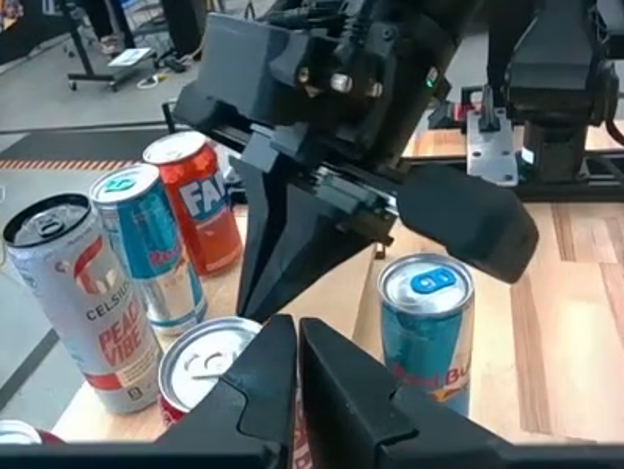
<question>Please give distance of the spot at <172, 365> from the spot at <55, 369>.
A) 1.66 meters
B) 0.92 meters</question>
<answer>A)</answer>
<question>Which has the larger depth value, the spot at <593, 353> or the spot at <24, 3>?
A) the spot at <24, 3>
B) the spot at <593, 353></question>
<answer>A)</answer>
<question>Distance from camera: which is greater, the spot at <63, 372> or the spot at <194, 21>?
A) the spot at <194, 21>
B) the spot at <63, 372></question>
<answer>A)</answer>
